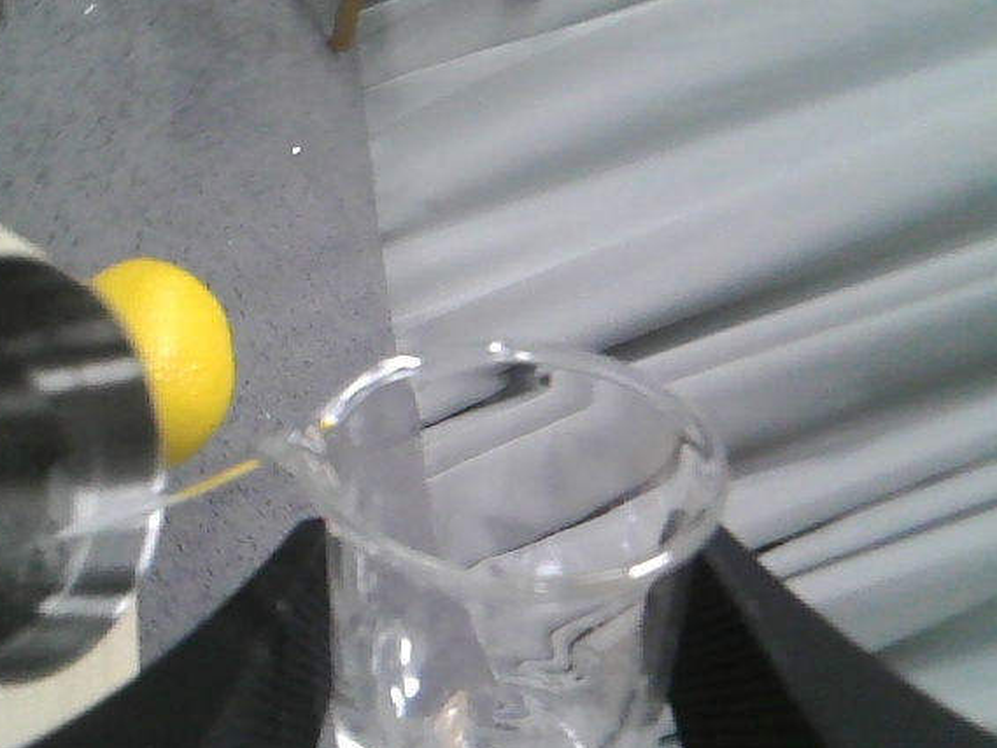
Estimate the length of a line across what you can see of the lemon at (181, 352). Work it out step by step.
True size ≈ 7.7 cm
Endpoints: (142, 257), (214, 432)
Apparent size = √((214 - 142)² + (432 - 257)²) = 189 px
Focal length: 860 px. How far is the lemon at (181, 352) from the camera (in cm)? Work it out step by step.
Distance = focal length · true size / apparent size = 860 · 7.7 / 189 = 35.0 cm
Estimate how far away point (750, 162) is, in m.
0.71
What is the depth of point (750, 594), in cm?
9.1
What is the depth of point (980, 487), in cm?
52.2
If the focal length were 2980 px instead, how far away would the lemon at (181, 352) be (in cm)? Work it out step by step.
Distance = focal length · true size / apparent size = 2980 · 7.7 / 189 = 121.4 cm
